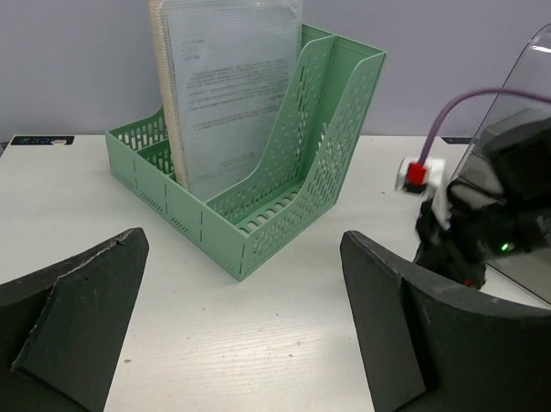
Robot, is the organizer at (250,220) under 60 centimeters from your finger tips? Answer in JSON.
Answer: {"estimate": true}
